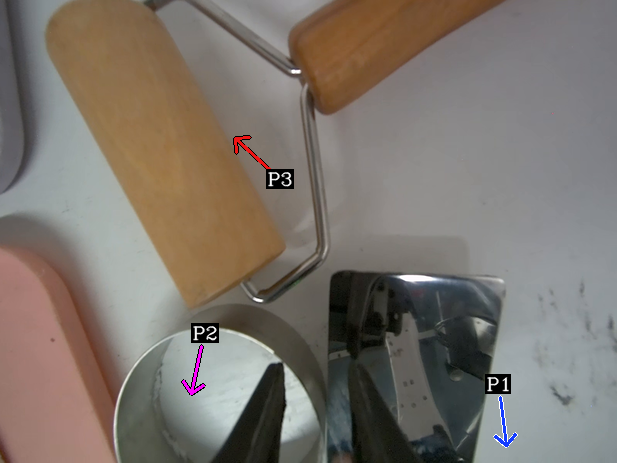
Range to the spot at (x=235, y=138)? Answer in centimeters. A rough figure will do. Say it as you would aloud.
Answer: eleven centimetres
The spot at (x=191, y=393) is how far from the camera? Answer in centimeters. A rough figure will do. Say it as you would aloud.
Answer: twelve centimetres
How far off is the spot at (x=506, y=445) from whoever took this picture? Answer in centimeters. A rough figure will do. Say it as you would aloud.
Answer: eleven centimetres
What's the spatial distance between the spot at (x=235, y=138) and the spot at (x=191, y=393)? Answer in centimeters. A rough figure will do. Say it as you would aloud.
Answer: eleven centimetres
